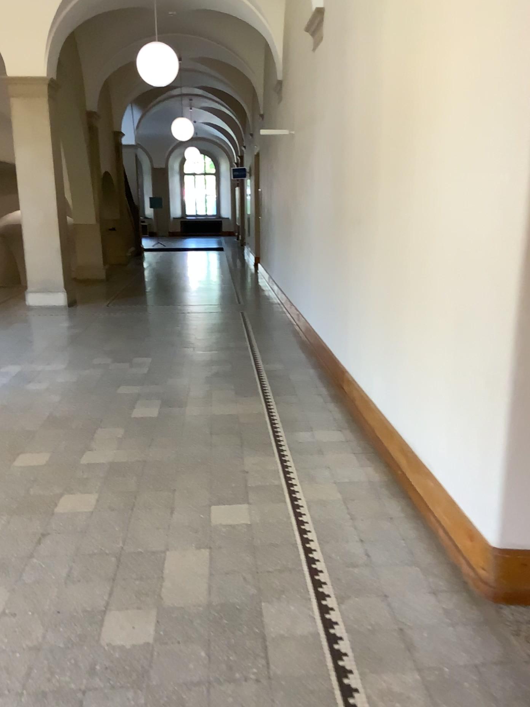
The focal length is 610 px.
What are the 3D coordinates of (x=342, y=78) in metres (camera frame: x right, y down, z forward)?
(0.62, -2.19, 4.82)

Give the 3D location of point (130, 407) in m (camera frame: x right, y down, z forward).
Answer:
(-1.03, 0.42, 4.64)

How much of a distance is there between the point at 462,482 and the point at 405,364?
2.99 ft

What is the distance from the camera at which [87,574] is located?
8.47 feet

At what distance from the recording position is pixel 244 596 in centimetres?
243

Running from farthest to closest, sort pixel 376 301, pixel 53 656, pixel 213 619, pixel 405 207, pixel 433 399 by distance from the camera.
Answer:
1. pixel 376 301
2. pixel 405 207
3. pixel 433 399
4. pixel 213 619
5. pixel 53 656

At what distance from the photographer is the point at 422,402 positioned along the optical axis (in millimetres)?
3134

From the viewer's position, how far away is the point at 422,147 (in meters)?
3.04

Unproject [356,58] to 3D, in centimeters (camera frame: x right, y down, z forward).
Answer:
(65, -210, 431)

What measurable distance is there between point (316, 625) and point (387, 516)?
0.90 metres

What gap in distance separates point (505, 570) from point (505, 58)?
74.7 inches

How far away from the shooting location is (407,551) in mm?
2748

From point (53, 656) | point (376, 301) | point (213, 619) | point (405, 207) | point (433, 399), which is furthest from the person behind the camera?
point (376, 301)

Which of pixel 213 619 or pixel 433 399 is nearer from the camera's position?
pixel 213 619

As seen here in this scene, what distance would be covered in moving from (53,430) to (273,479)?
168 cm

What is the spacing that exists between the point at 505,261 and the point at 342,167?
2920 mm

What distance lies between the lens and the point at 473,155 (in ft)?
8.00

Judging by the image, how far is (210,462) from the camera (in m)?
3.69

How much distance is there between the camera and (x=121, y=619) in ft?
7.53

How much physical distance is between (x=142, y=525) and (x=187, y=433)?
122 cm

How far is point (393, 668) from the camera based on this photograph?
2.07 m
